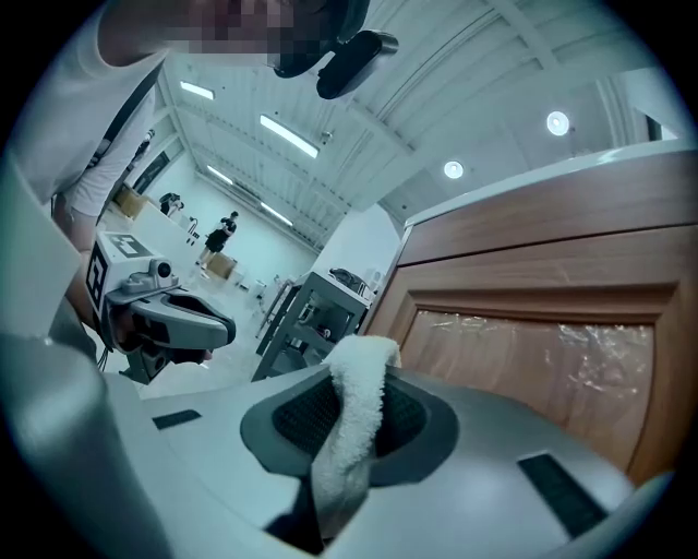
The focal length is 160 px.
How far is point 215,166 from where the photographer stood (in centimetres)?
379.2

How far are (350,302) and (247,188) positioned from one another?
245.88 inches

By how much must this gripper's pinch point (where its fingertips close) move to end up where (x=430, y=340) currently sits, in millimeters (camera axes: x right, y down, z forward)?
(71, -4, 20)

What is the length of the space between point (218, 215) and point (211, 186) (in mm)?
1355

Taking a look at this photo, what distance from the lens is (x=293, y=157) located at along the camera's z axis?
9.713 ft

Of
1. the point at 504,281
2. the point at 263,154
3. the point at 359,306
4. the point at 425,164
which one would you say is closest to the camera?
the point at 504,281

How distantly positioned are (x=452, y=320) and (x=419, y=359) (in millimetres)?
42

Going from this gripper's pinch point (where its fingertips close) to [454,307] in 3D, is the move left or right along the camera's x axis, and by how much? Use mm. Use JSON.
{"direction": "right", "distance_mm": 89}

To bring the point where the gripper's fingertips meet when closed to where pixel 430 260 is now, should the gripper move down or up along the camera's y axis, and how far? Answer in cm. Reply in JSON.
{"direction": "up", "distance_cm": 7.5}

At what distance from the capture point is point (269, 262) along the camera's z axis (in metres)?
5.603

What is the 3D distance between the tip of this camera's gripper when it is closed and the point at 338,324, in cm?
225.9

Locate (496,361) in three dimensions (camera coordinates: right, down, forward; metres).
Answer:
(0.091, 0.051, 0.079)

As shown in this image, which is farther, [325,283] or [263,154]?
[263,154]

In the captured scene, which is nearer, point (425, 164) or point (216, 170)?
point (425, 164)

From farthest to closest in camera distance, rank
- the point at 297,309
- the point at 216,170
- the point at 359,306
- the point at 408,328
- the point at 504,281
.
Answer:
the point at 216,170 → the point at 359,306 → the point at 297,309 → the point at 408,328 → the point at 504,281

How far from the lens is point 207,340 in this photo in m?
0.118

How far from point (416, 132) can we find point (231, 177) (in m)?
5.759

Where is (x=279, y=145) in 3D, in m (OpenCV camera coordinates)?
(-1.544, -2.851, 2.748)

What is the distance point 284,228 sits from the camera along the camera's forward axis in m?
5.743

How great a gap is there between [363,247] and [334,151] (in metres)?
2.314

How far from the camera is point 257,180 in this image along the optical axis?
4217 millimetres

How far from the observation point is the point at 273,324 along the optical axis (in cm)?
142.0

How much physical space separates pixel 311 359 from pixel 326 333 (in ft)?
2.883

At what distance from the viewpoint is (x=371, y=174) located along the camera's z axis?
266.1 cm

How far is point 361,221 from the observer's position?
12.589ft

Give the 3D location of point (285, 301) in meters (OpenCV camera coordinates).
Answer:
(-0.632, 0.196, 1.471)
